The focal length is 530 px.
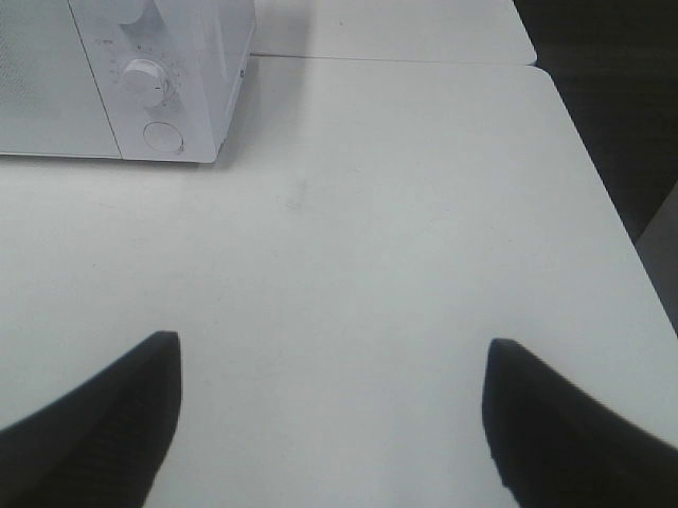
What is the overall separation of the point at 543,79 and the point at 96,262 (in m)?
0.553

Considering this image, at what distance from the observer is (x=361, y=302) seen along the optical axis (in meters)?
0.429

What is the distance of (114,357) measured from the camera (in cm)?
39.3

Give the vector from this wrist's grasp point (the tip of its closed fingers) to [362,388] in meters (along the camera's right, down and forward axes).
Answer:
(0.017, 0.079, 0.257)

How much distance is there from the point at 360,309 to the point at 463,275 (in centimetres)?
9.5

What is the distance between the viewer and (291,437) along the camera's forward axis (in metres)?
0.353

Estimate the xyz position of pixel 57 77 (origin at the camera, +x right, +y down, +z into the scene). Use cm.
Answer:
(-24.3, -13.6, 46.3)

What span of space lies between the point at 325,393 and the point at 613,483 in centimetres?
31.4

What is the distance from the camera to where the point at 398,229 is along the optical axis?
0.486 metres

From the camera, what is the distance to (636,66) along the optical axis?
79.77 inches

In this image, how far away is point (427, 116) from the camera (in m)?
0.608

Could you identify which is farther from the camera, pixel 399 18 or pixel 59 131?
pixel 399 18

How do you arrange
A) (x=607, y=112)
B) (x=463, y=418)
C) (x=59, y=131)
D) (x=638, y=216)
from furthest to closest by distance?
(x=607, y=112) → (x=638, y=216) → (x=59, y=131) → (x=463, y=418)

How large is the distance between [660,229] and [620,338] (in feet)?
3.000

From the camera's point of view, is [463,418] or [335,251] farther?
[335,251]

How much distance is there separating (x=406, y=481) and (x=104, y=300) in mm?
268

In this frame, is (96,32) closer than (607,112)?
Yes

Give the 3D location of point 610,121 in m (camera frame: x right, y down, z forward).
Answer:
(0.906, -0.378, 1.781)

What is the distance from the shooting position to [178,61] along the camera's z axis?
447 mm

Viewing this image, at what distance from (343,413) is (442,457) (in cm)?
7.0

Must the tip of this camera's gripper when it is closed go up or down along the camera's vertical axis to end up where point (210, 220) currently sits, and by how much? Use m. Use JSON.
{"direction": "up", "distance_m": 0.044}

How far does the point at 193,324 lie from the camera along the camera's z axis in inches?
16.22

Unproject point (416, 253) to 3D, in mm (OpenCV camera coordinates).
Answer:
(69, 17, 466)

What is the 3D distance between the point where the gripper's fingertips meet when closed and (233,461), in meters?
0.259

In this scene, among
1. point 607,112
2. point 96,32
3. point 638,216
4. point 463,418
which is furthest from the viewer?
point 607,112

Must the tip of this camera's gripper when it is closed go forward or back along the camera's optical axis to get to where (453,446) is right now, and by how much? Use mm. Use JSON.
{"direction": "forward", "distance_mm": 231}

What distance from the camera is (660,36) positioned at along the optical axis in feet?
7.200
